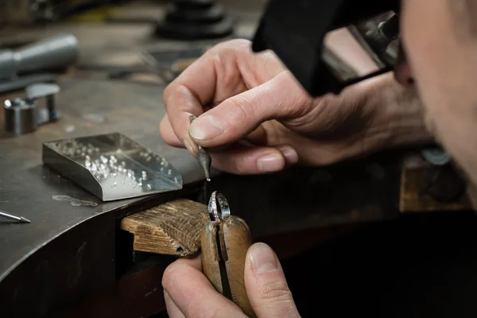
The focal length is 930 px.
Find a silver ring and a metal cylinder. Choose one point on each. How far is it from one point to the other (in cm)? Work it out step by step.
Silver ring: pixel (221, 205), depth ≈ 55.6 cm
Metal cylinder: pixel (20, 115), depth ≈ 67.9 cm
Gap in the image plane ≈ 16.0 cm
Depth gap = 67.9 − 55.6 = 12.3 cm
Total distance = √(gap in the image plane² + depth gap²) = √(16.0² + 12.3²) = 20.2 cm
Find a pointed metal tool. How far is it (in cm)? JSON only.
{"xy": [203, 158], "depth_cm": 57.9}
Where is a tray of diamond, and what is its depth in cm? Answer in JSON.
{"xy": [112, 166], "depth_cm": 61.0}
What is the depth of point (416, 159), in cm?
71.3
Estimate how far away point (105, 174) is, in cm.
59.5
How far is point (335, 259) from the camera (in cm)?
83.7
